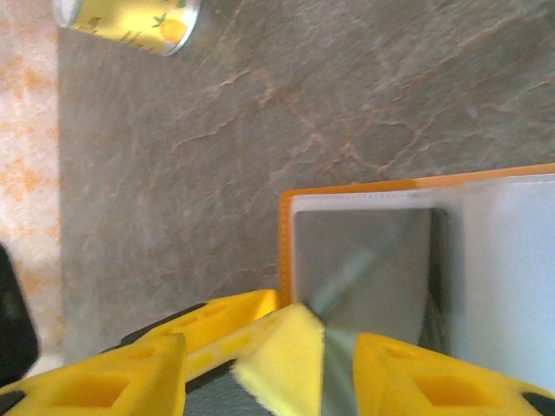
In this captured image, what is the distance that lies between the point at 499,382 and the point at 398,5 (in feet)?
0.37

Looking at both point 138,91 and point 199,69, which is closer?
point 199,69

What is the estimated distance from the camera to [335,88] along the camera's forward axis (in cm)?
14.6

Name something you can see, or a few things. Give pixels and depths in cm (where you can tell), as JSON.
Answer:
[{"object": "clear sleeve", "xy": [511, 260]}, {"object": "thin grey plastic card", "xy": [340, 369], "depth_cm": 13.1}]

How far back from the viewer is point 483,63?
10.7 centimetres

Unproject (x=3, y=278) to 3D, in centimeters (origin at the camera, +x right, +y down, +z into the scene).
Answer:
(-9.1, 2.4, 12.5)

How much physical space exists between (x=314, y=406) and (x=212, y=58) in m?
0.18

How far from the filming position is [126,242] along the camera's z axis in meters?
0.30

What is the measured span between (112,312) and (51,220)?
0.28 m

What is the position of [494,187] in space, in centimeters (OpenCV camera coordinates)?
(5.6, -0.5, 9.8)

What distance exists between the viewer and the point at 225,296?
0.20 metres

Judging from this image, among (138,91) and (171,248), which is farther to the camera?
(138,91)

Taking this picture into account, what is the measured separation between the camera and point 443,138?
115 mm

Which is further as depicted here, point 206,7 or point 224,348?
point 206,7

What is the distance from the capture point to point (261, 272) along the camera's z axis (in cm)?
17.8

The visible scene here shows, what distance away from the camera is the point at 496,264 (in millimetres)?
97

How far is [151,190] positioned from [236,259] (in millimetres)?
109

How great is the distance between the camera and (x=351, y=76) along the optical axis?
0.460 feet
